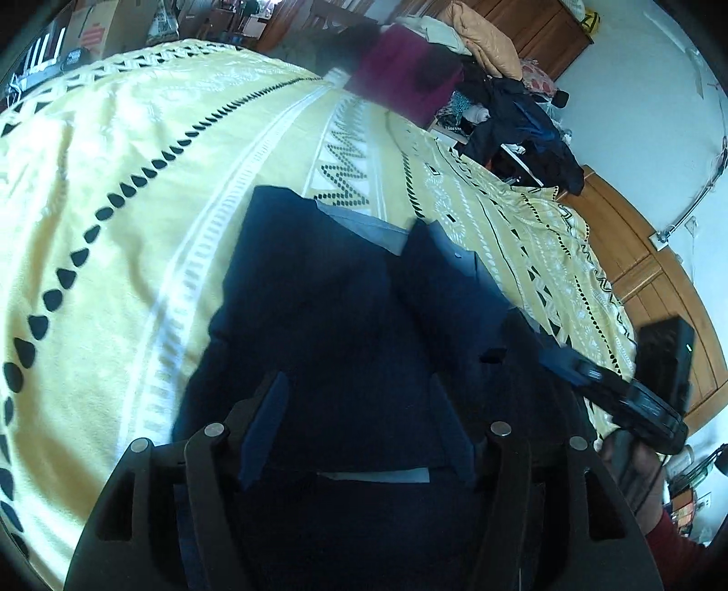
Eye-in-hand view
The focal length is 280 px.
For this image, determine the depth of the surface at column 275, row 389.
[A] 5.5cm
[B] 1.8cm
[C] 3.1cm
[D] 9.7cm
D
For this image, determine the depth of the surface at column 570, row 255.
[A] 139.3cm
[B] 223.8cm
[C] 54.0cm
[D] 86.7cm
D
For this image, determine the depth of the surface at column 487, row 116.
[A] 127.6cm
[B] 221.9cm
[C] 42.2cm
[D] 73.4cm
A
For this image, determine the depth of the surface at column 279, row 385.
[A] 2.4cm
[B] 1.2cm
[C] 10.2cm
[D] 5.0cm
C
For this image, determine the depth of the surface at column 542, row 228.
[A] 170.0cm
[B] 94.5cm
B
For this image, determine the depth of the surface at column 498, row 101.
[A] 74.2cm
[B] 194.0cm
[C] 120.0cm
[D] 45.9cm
C
